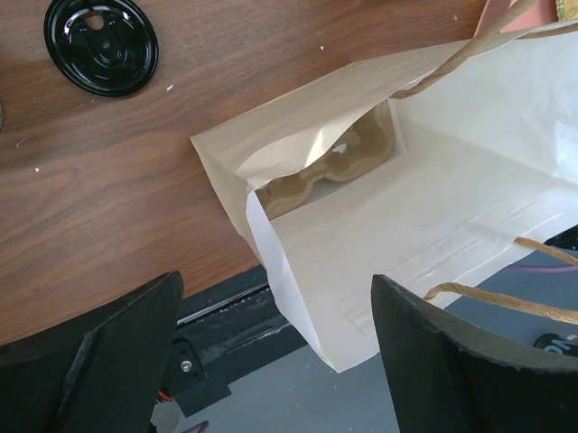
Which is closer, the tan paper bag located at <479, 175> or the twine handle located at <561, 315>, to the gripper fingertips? The twine handle.
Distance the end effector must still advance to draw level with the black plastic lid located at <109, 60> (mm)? 246 millimeters.
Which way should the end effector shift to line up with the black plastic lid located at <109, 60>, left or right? Left.
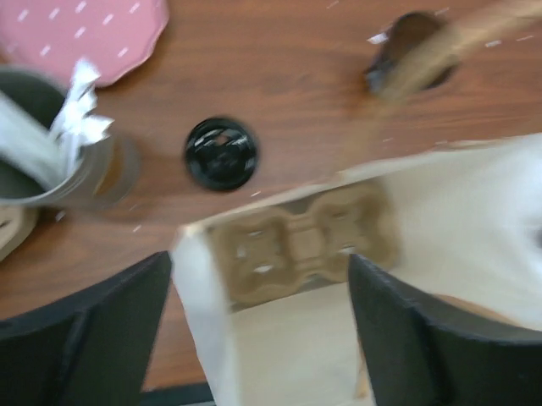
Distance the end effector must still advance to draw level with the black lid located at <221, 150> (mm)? 242 millimeters.
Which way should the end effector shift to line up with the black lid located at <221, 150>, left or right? Left.
